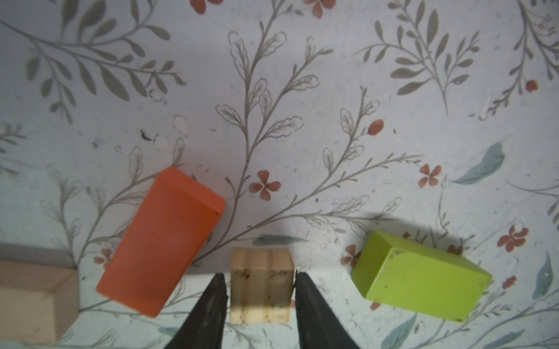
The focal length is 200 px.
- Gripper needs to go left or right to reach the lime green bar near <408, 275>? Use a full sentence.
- To line up with the lime green bar near <408, 275>, the gripper must shift right.
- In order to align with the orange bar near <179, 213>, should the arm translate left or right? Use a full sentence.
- Relative to my fingers, the orange bar near <179, 213> is on my left.
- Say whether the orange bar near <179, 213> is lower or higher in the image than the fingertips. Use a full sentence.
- In the image, the orange bar near <179, 213> appears higher than the fingertips.
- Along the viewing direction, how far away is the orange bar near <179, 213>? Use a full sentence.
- The camera sees the orange bar near <179, 213> at a depth of 8.0 cm.
